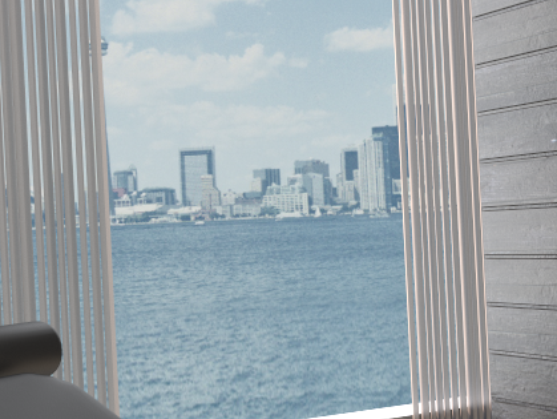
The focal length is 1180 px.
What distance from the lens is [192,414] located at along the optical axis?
32464mm

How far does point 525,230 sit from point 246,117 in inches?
1167

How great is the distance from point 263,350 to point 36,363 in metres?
30.9

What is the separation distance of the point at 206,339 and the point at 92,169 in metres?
29.6

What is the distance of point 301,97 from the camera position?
3238cm

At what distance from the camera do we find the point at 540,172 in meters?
2.89

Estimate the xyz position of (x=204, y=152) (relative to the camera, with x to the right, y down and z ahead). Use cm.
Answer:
(-203, -157, 3252)

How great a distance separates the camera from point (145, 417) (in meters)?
32.5

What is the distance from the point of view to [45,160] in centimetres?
305

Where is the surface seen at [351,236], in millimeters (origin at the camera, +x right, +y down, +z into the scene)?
(2013, 730, 32273)

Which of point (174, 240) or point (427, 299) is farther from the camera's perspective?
point (174, 240)

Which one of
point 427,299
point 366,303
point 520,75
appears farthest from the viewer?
point 366,303

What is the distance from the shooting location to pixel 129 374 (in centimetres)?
3256

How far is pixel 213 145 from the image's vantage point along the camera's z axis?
3250cm

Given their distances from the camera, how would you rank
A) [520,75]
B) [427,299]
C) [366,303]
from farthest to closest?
1. [366,303]
2. [427,299]
3. [520,75]

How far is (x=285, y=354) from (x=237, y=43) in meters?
8.63

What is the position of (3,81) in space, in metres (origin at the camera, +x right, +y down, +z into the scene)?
(-0.69, -0.32, 3.01)

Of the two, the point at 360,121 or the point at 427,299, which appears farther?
the point at 360,121

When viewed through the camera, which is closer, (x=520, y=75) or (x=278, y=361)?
(x=520, y=75)

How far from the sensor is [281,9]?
106 ft

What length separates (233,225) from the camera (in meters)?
32.4

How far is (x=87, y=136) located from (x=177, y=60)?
97.8 feet

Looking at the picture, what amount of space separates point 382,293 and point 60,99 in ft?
96.6
